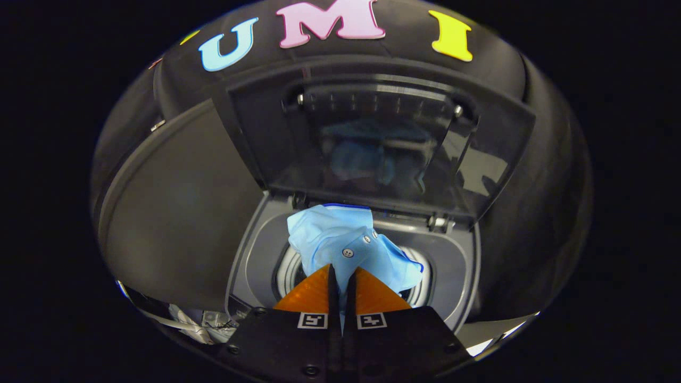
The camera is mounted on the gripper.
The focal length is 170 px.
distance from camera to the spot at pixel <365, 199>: 27 cm
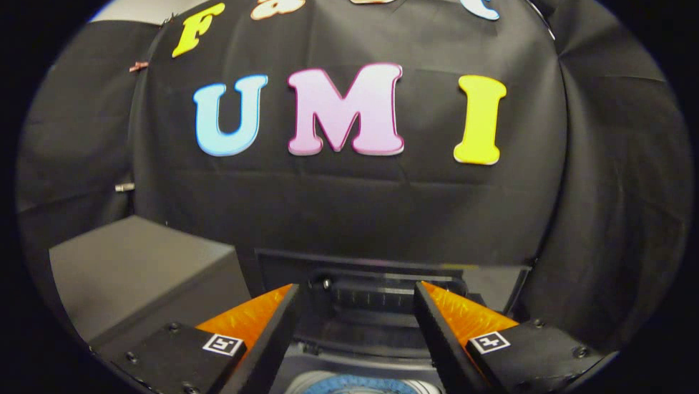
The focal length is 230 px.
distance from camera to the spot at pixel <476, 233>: 73 cm
